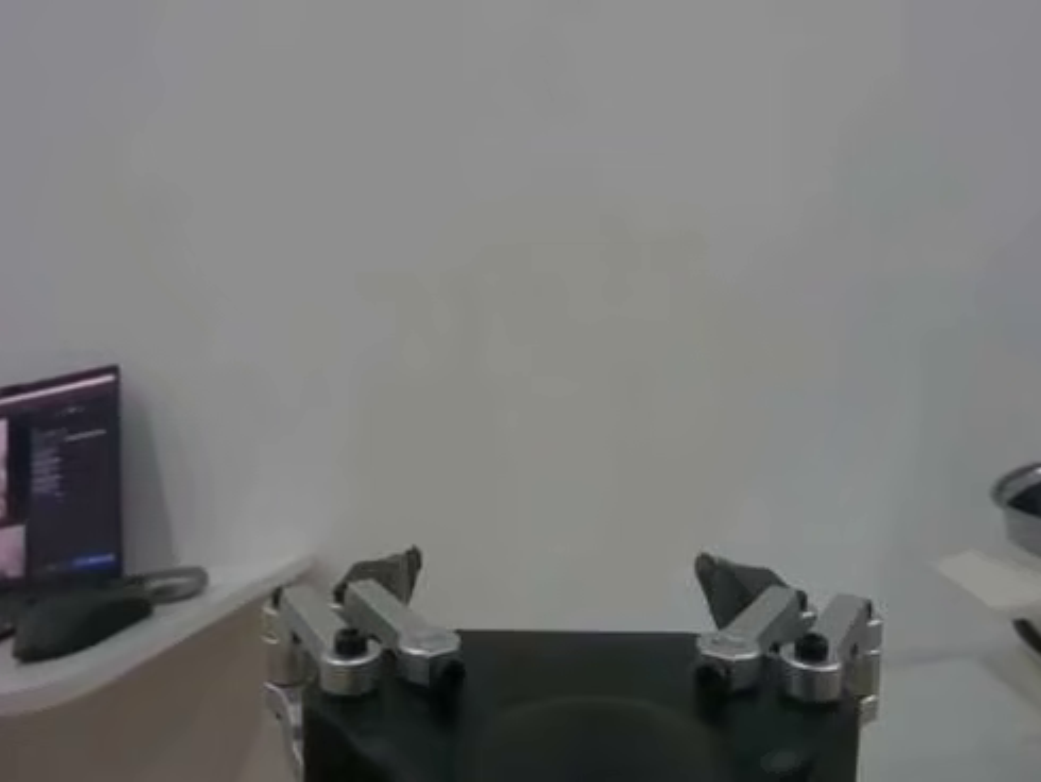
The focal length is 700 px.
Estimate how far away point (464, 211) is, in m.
0.73
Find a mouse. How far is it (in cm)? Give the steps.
Pixel: (75, 619)
Edge pixels: (75, 594), (86, 646)
Apparent size = √((86 − 75)² + (646 − 594)²) = 53 px
Physical size ≈ 4.1 cm
Distance = focal length × physical size ÷ apparent size = 700 × 4.1 ÷ 53 = 54.2 cm
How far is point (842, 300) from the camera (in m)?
0.68
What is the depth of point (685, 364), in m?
0.71
